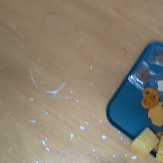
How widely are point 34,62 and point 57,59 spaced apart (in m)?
0.052

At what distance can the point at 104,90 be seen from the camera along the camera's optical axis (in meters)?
0.337

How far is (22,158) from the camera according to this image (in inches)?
12.52

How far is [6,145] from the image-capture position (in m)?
0.332

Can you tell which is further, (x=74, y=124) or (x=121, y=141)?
(x=74, y=124)

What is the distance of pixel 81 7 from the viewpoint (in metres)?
0.421

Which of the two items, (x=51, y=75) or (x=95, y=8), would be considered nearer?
(x=51, y=75)

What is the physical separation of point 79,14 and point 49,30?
0.086 m

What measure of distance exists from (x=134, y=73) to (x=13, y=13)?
1.118ft

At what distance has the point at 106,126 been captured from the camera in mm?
311

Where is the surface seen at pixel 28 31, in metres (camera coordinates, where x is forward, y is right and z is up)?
(0.418, -0.125, 0.113)

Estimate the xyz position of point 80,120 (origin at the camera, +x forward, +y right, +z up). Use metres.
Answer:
(0.324, 0.001, -0.079)

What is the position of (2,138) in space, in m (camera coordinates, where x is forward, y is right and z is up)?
(0.338, -0.159, -0.111)

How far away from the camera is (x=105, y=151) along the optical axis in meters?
0.296

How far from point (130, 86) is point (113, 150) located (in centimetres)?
13.3

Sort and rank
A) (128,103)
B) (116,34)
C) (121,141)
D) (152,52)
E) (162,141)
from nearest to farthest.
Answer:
(162,141)
(121,141)
(128,103)
(152,52)
(116,34)

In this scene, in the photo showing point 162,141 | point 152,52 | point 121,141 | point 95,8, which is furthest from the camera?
point 95,8

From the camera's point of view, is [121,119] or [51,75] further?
[51,75]

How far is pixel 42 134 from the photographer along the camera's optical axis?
328mm

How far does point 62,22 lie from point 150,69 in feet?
0.802

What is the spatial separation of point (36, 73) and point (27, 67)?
2.6 cm

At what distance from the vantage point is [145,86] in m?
0.321

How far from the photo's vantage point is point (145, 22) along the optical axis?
14.91 inches
